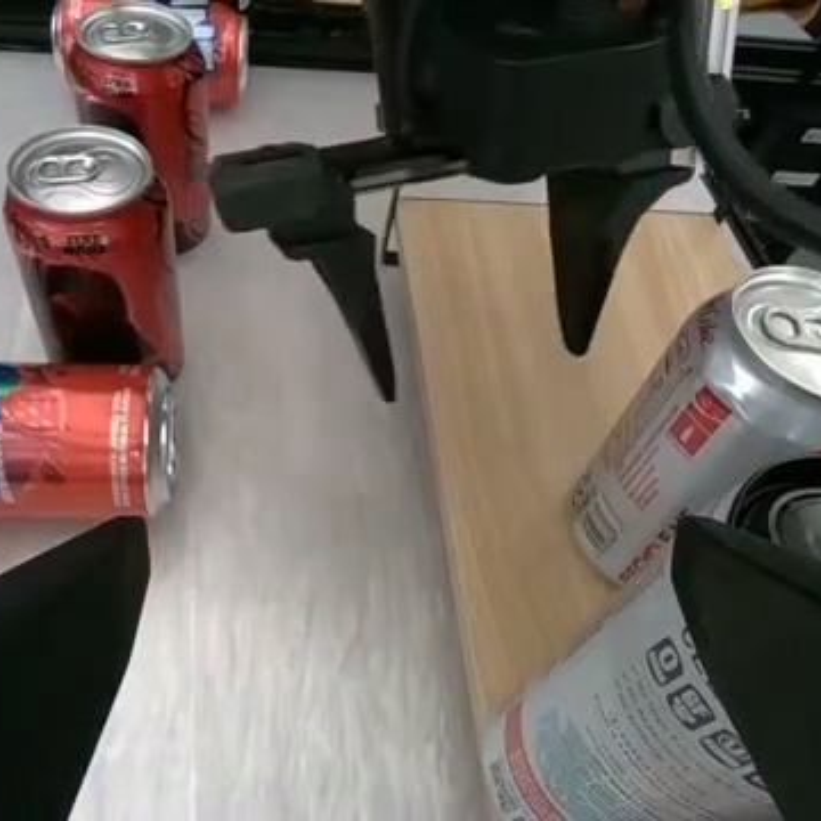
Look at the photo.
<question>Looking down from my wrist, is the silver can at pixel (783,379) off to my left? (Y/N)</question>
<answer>N</answer>
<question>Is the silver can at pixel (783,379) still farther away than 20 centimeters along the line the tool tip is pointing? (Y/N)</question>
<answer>N</answer>
